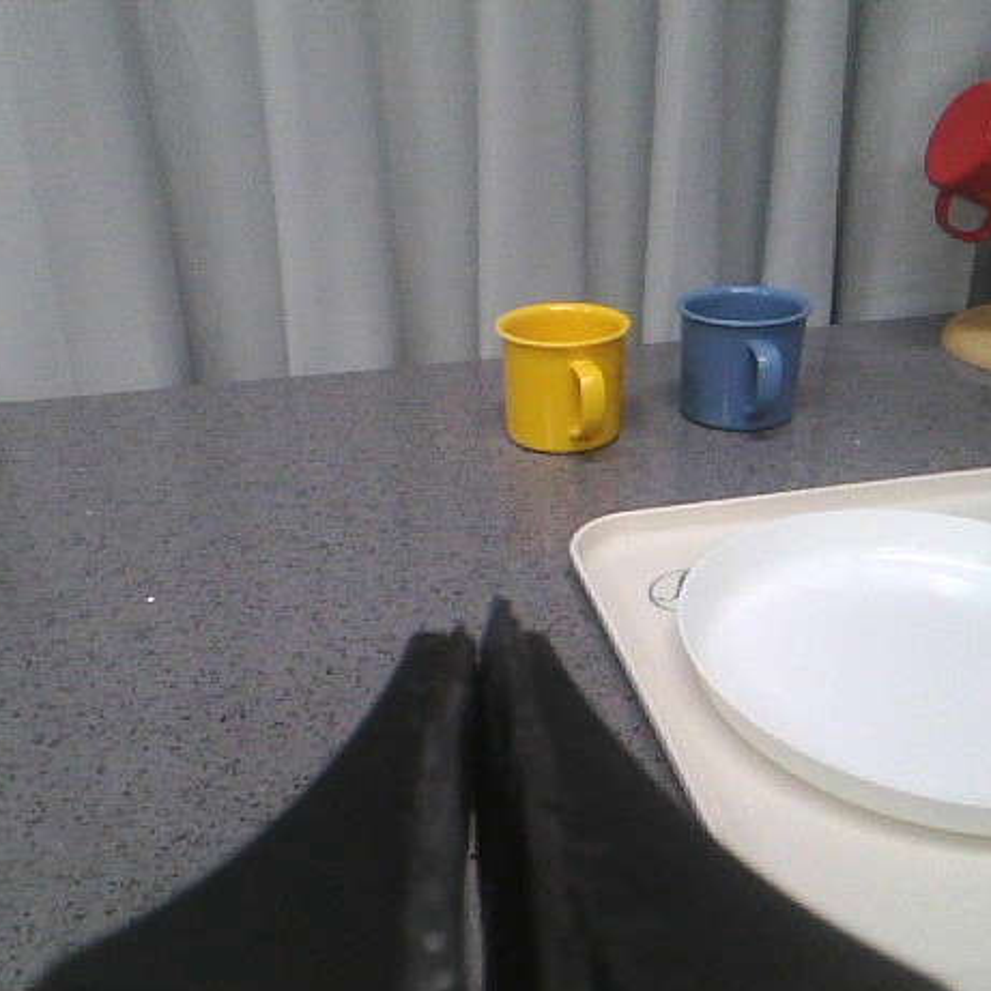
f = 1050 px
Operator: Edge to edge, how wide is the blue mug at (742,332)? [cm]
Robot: 6
